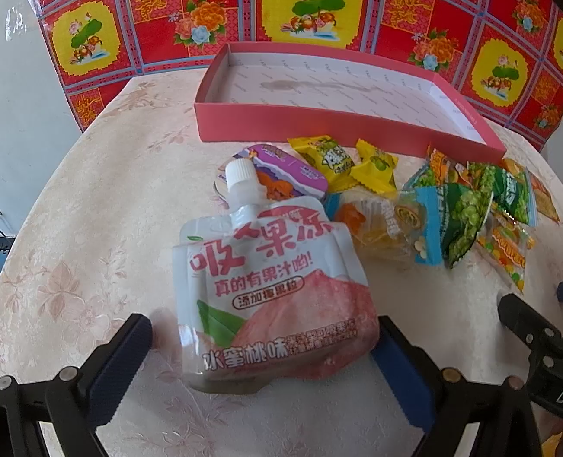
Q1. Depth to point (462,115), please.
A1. 23.5 centimetres

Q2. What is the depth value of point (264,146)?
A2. 15.6 centimetres

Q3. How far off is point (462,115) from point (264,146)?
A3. 25.1 centimetres

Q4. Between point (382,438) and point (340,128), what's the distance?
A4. 18.4 centimetres

